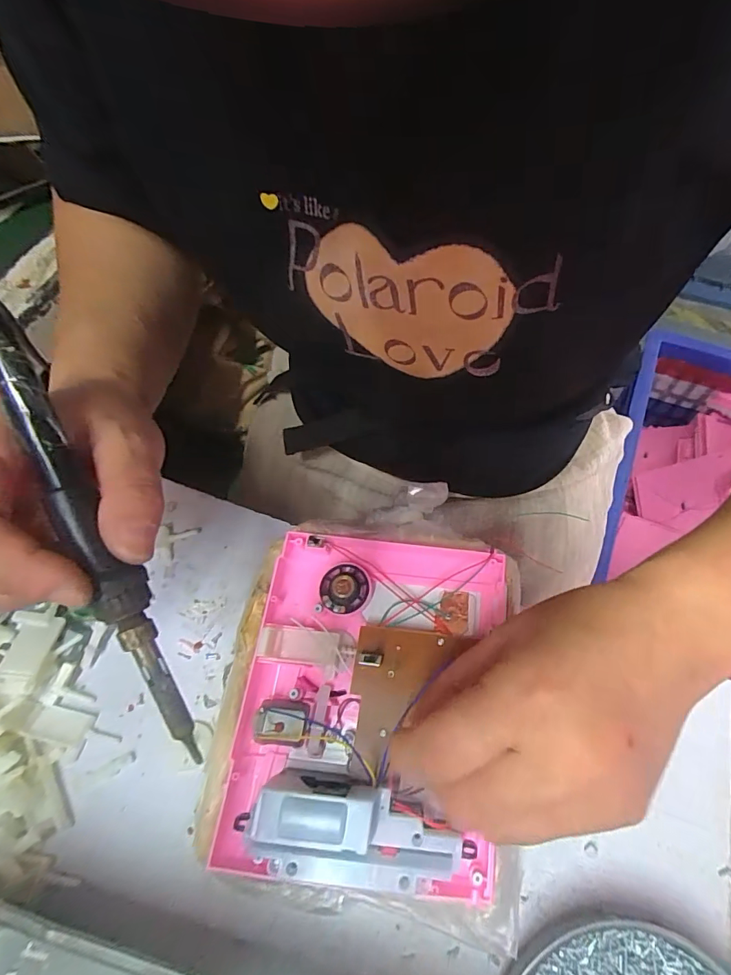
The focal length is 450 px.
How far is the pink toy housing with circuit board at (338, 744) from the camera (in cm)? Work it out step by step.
Edges: (387, 541), (347, 890)
Actual span ≈ 18.2 cm
Apparent span = √((387 − 347)² + (890 − 541)²) = 351 px
Depth = focal length × actual span / apparent span = 450 × 18.2 / 351 = 23.3 cm
